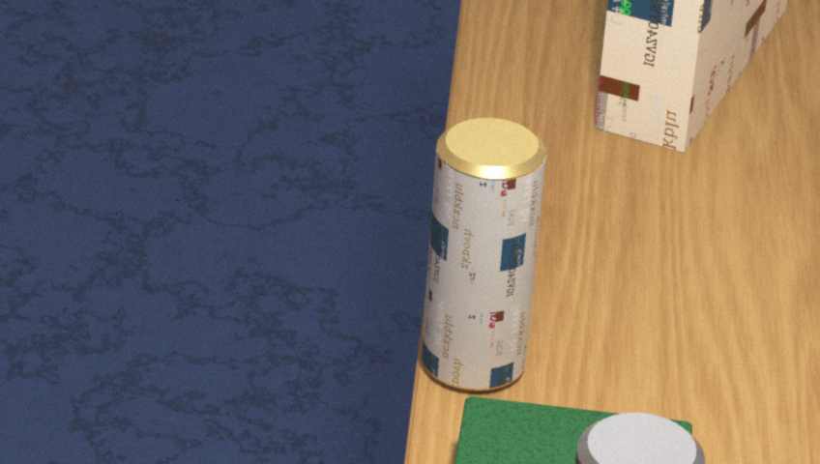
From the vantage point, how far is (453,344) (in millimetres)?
1347

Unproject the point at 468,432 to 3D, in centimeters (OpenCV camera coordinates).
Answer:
(2.7, 9.4, 127.4)

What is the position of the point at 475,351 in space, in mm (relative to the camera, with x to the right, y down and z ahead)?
(32, 59, 1345)

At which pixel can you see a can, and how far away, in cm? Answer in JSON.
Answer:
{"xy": [483, 253], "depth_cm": 131.3}

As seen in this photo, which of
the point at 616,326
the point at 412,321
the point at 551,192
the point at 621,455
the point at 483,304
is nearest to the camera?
the point at 621,455

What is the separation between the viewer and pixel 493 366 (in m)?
1.352

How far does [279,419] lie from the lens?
239.8 centimetres

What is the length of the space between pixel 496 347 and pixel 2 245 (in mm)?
1329

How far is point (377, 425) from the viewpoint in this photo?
2398mm

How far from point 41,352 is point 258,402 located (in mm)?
209

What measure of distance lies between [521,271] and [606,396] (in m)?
0.087

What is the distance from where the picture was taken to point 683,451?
1.115 metres

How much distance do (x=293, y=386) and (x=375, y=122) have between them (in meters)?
0.469

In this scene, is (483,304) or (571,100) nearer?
(483,304)

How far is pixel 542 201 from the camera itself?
151.6 cm

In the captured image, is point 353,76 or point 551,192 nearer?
point 551,192

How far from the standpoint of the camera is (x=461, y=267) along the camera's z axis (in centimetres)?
132.0

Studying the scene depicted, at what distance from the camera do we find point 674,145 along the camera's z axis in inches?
61.69
